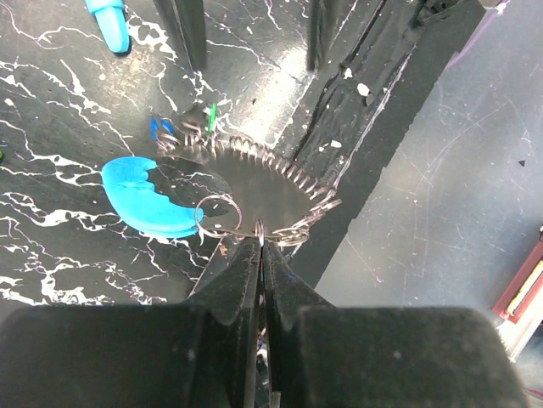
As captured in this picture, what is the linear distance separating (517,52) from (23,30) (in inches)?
23.86

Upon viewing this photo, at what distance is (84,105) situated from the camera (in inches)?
13.36

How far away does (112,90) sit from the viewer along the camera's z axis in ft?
1.125

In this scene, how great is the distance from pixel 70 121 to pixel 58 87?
0.111 feet

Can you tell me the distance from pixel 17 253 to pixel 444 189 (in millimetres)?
552

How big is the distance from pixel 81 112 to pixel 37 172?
78 mm

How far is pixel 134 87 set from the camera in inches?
13.68

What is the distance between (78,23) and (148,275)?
0.907 feet

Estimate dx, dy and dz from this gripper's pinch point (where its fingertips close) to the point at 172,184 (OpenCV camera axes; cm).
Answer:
(-10.4, -4.4, 22.9)

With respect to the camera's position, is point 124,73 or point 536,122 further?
point 536,122

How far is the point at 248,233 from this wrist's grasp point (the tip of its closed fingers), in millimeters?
10

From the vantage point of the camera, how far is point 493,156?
0.495 metres

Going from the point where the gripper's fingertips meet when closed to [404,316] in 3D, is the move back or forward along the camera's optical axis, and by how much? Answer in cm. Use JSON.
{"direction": "back", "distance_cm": 11.6}

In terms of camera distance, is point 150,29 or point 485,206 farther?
point 485,206

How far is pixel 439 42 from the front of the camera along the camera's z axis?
428 mm

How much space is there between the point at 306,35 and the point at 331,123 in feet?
0.349

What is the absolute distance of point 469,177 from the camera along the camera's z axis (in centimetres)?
49.2

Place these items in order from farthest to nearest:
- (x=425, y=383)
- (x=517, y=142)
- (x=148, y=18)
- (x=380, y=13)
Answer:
(x=517, y=142)
(x=380, y=13)
(x=148, y=18)
(x=425, y=383)

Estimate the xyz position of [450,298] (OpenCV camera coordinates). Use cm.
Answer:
(30.4, 15.1, 54.1)

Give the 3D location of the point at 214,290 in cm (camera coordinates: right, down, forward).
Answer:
(-1.3, 2.2, 8.7)

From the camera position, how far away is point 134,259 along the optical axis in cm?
39.0

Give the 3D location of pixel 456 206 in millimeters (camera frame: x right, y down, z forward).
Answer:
(288, -1, 498)

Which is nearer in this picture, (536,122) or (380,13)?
(380,13)

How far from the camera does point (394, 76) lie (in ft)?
1.389

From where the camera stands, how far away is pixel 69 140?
1.125 feet

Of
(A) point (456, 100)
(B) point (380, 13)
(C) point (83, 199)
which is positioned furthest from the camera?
(A) point (456, 100)

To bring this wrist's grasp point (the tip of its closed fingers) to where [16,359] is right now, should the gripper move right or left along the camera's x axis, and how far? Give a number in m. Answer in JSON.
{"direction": "left", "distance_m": 0.021}
